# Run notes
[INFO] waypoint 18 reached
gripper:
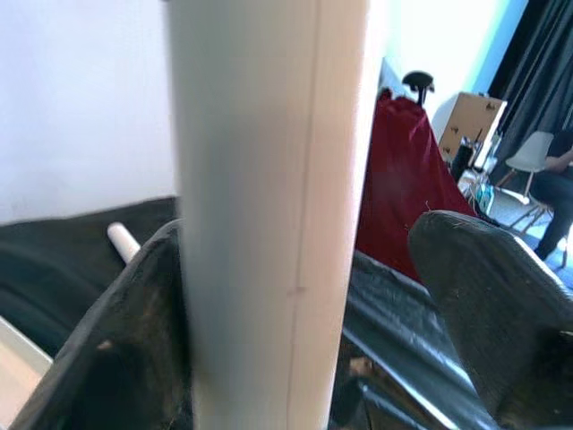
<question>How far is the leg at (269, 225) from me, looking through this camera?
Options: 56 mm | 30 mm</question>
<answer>56 mm</answer>
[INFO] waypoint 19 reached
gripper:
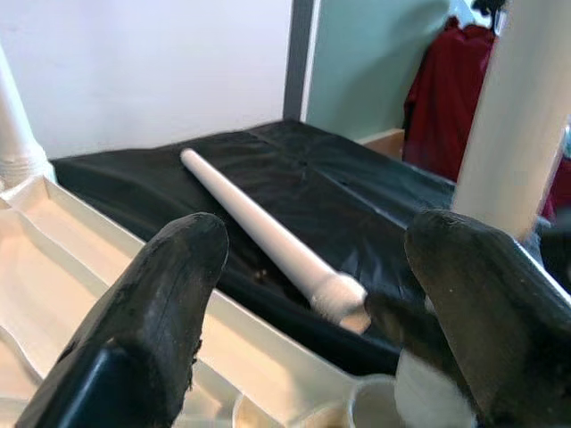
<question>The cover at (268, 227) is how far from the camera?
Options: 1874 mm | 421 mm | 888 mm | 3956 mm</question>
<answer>421 mm</answer>
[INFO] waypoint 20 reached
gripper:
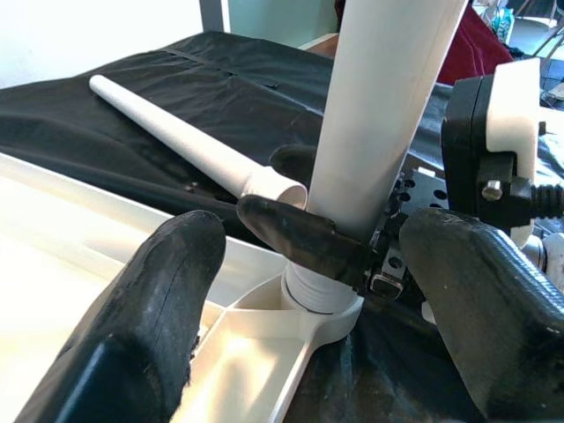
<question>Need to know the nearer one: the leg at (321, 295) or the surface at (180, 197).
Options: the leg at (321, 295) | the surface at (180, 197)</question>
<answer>the leg at (321, 295)</answer>
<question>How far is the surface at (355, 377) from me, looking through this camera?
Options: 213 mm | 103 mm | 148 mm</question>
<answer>213 mm</answer>
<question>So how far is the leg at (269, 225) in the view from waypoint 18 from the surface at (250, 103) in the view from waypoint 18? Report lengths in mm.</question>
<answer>18 mm</answer>
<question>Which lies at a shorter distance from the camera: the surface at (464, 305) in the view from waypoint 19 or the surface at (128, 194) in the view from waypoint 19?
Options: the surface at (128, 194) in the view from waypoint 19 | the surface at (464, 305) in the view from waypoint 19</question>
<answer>the surface at (464, 305) in the view from waypoint 19</answer>
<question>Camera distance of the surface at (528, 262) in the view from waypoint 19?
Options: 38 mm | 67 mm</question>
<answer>67 mm</answer>
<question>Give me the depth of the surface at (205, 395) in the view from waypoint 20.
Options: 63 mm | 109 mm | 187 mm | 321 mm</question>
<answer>187 mm</answer>
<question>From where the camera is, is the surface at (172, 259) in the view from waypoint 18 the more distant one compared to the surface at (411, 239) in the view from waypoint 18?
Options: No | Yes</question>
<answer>No</answer>
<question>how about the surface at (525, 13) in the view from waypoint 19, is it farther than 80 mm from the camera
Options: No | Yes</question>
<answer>Yes</answer>
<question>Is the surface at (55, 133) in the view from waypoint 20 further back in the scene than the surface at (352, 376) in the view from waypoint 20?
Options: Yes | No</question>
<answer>Yes</answer>
